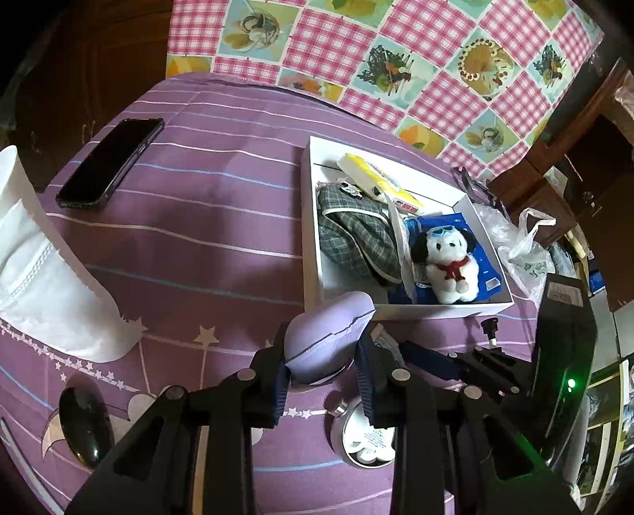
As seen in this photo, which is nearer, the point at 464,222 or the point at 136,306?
the point at 136,306

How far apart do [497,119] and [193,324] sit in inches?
22.77

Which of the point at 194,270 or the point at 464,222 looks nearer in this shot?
the point at 194,270

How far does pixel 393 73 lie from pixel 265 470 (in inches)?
20.74

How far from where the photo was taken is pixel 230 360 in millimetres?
150

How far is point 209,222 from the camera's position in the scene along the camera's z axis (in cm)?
19.4

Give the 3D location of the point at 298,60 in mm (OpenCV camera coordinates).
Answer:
(-41, -347, 298)

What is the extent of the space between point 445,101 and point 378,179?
1.012ft

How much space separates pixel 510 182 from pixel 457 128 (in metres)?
0.24

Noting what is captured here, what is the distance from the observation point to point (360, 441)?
0.441 ft

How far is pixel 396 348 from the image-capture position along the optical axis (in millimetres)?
177

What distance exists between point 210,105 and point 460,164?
521 mm

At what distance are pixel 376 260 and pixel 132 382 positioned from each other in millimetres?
199

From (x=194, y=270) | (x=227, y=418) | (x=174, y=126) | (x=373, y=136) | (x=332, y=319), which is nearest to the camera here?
(x=227, y=418)

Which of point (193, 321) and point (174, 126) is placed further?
point (174, 126)

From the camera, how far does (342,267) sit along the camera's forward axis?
0.22 m

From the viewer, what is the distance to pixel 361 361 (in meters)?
0.09

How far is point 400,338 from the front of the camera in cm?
20.4

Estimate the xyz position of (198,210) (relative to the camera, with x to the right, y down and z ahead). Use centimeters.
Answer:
(-11.2, -5.0, 19.5)

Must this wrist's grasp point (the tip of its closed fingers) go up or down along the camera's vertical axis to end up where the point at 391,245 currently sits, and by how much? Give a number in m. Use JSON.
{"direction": "up", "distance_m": 0.050}

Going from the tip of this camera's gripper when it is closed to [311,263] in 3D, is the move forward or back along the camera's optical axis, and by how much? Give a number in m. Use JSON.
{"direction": "forward", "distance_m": 0.052}

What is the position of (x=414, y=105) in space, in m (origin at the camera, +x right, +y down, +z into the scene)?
(0.171, -0.298, 0.355)

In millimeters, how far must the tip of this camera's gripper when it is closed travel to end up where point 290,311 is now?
58

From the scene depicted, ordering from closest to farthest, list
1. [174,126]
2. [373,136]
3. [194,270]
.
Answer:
[194,270]
[174,126]
[373,136]

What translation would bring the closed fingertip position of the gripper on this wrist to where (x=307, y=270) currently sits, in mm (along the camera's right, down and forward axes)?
(-12, -31, 62)

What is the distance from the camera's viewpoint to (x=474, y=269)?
201mm

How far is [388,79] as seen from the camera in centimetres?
31.7
